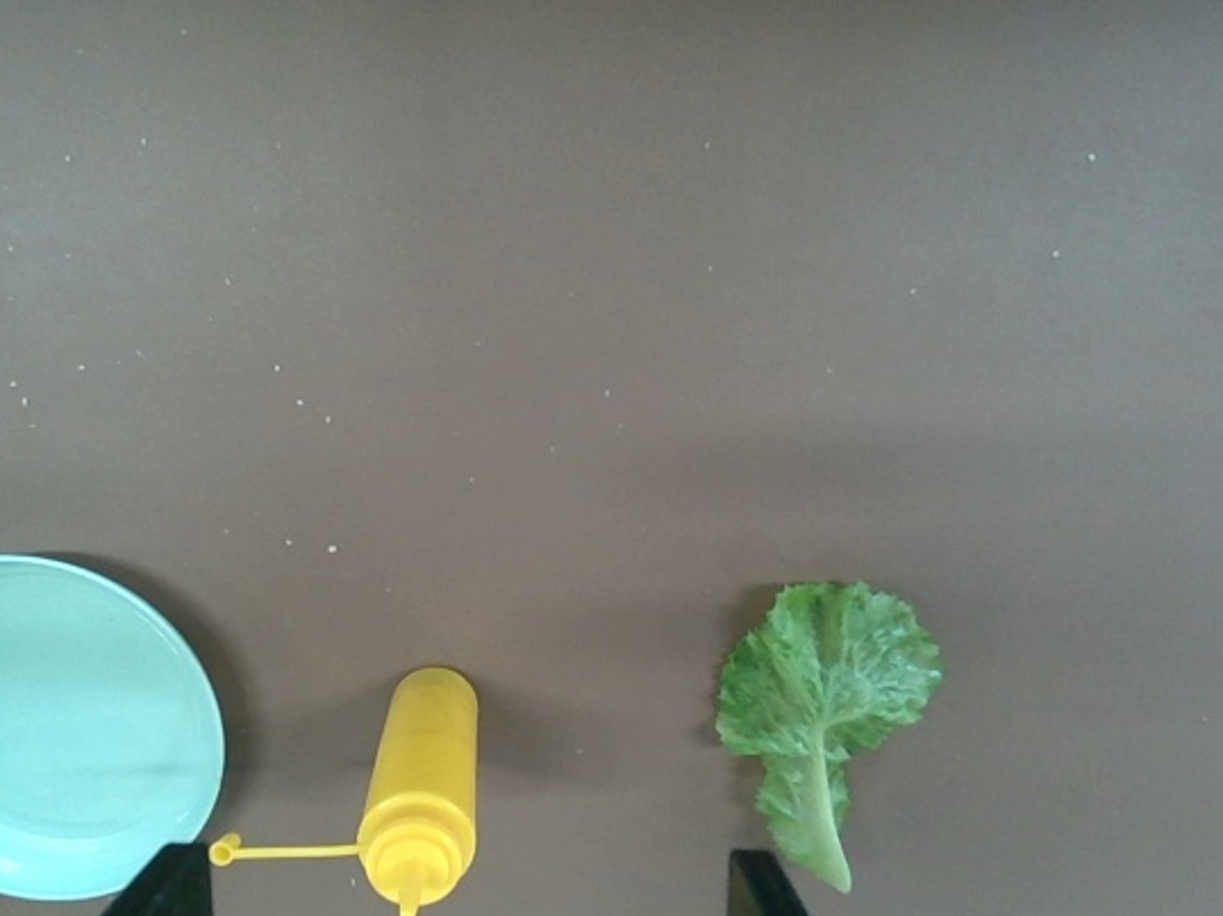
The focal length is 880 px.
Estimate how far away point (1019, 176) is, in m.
0.42
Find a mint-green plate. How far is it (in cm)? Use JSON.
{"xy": [32, 717], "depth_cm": 47.5}
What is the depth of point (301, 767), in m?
0.49
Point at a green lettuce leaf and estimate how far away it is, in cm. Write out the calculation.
Position in the image: (839, 669)
Edges: (767, 820), (870, 589)
Span in pixels = √((870 - 767)² + (820 - 589)²) = 253 px
Actual span ≈ 13.9 cm
Depth = focal length · actual span / span in pixels = 880 · 13.9 / 253 = 48.3 cm
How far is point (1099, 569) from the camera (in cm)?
47.4
